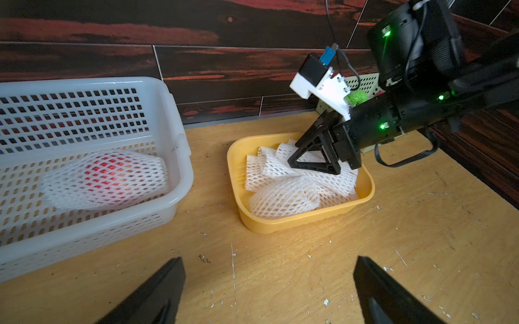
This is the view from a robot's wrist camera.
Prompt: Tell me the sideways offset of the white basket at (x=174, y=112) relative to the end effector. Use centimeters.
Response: It comes to 13.9 cm left.

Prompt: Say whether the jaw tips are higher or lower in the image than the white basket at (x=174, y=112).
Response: The jaw tips are lower in the image.

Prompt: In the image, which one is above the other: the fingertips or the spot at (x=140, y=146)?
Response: The spot at (x=140, y=146) appears above the fingertips in the image.

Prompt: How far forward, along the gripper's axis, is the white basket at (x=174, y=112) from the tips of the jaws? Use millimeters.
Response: The white basket at (x=174, y=112) is 219 mm ahead.

